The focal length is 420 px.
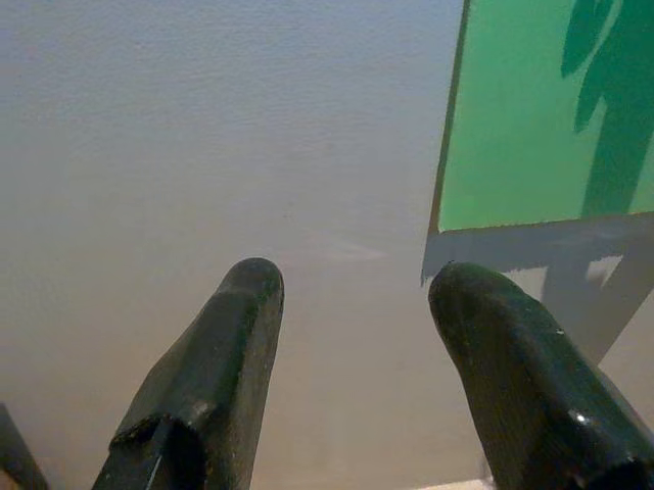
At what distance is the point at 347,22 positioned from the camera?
242 millimetres

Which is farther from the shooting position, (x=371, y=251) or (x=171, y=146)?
(x=371, y=251)

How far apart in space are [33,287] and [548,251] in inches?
17.00

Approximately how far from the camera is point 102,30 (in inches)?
9.10

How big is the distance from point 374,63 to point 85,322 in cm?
31.5

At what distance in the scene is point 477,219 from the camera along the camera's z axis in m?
0.33

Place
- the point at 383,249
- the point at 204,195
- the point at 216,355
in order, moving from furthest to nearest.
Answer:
the point at 383,249 → the point at 204,195 → the point at 216,355

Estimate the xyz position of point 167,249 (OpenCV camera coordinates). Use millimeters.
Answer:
(-127, 4, 323)

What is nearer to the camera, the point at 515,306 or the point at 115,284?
the point at 515,306

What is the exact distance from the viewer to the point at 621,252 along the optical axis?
1.252ft

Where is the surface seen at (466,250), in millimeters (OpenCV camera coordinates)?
(115, 5, 355)

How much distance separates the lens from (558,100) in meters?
0.28

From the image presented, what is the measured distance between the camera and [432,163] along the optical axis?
30.1 cm

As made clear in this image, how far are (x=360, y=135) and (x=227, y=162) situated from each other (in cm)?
9.3

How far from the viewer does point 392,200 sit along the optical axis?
31.8 cm

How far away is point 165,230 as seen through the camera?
312 millimetres

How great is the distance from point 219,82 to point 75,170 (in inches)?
4.58

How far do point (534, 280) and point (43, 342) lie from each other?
1.475 feet

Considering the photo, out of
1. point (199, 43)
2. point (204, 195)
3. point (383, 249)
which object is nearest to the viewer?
point (199, 43)

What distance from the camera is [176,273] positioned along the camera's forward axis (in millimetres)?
337

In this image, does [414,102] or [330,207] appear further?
[330,207]

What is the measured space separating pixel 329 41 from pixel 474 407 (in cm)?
22.7

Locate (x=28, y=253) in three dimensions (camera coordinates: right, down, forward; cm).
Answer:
(-22.7, 0.7, 31.1)
